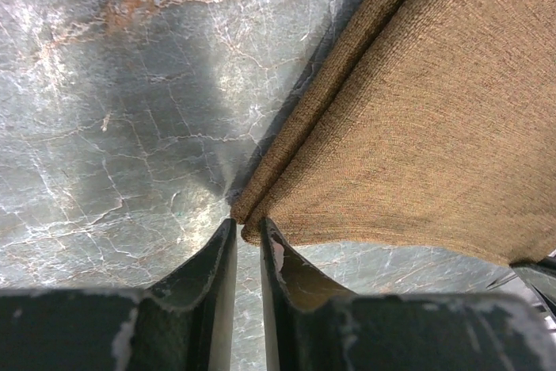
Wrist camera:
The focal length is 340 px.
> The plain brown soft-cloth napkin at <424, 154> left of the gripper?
no
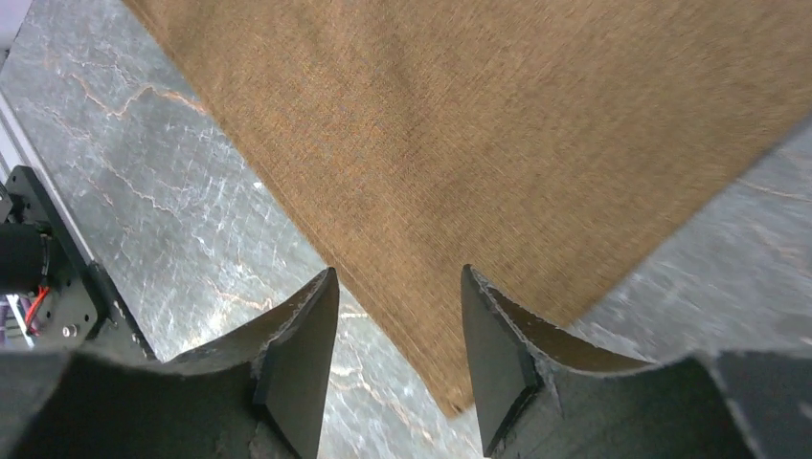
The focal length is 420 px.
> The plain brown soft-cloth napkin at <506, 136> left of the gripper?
no
